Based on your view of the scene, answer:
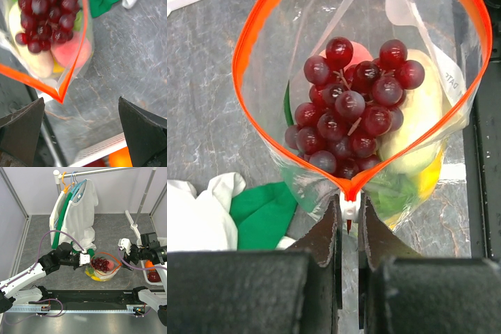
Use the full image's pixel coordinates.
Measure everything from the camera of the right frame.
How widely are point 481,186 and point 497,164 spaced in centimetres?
3.4

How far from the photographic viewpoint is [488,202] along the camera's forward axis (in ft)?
1.030

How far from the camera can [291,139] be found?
211 millimetres

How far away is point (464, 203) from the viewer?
0.322 metres

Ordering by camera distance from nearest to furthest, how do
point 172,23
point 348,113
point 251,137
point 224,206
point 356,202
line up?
point 356,202, point 348,113, point 224,206, point 251,137, point 172,23

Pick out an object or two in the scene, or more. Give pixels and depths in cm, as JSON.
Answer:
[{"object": "slider", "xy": [349, 207], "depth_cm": 12.6}]

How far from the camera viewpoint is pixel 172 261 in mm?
35

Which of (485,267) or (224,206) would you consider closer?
(485,267)

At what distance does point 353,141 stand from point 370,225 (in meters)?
0.096

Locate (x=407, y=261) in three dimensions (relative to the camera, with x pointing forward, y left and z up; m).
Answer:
(0.033, -0.009, -0.012)

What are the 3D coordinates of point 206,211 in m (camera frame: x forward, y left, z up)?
(0.341, 0.153, -0.054)

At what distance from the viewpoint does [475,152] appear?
1.097 ft

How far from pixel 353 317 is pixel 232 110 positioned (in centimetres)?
35.4

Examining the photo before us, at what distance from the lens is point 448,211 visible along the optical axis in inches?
12.78

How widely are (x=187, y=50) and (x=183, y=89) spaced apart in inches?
3.07

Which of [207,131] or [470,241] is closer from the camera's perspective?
[470,241]

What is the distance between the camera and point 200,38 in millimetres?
509

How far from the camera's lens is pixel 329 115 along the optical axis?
7.48 inches
